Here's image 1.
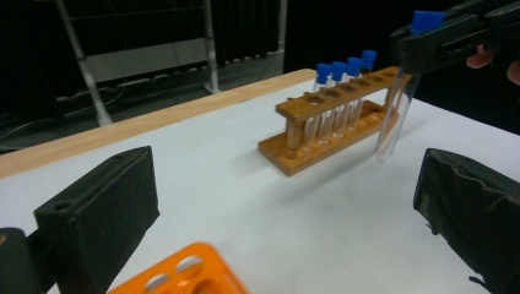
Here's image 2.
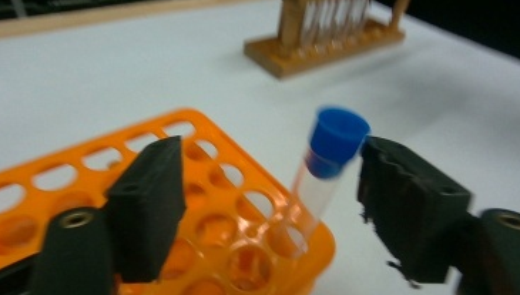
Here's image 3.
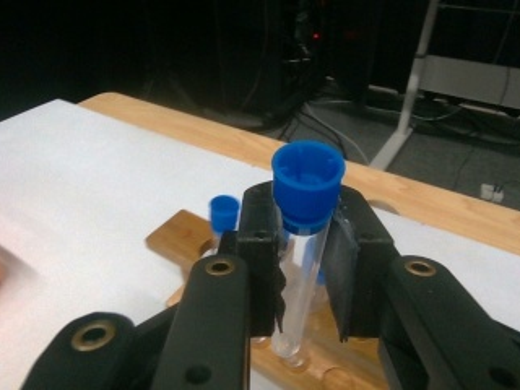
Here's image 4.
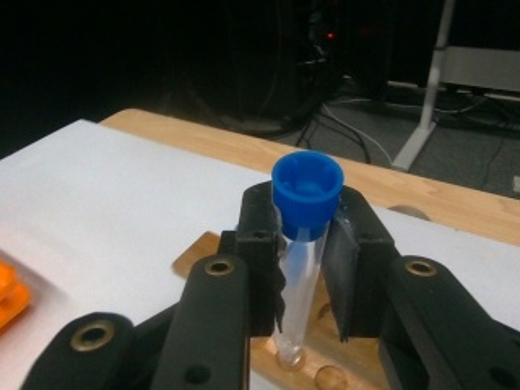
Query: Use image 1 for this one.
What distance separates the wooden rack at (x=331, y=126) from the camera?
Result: roughly 36.6 cm
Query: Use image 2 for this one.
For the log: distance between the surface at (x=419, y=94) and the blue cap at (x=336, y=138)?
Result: roughly 30.9 cm
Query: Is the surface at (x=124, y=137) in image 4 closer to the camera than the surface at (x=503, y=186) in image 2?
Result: no
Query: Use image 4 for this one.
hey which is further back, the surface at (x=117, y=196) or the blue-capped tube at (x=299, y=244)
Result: the surface at (x=117, y=196)
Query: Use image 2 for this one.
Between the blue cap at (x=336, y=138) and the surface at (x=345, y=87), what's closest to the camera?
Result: the blue cap at (x=336, y=138)
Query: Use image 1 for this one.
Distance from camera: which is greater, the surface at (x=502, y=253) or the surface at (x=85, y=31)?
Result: the surface at (x=85, y=31)
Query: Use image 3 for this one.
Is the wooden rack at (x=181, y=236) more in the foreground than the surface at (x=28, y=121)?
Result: yes
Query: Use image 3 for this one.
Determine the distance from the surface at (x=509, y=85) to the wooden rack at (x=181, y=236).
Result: roughly 158.6 cm
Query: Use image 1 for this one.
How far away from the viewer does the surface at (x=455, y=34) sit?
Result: roughly 15.4 cm
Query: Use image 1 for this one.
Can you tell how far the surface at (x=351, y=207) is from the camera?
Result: roughly 29.3 cm
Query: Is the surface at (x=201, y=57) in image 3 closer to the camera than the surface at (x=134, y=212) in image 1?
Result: no
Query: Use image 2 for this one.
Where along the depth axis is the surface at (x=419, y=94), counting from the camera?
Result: roughly 35.1 cm
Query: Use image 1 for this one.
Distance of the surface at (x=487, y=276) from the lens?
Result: roughly 6.6 cm
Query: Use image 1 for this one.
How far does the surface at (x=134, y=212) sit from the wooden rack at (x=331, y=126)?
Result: roughly 32.4 cm
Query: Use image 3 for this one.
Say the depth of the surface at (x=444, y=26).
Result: roughly 156.7 cm
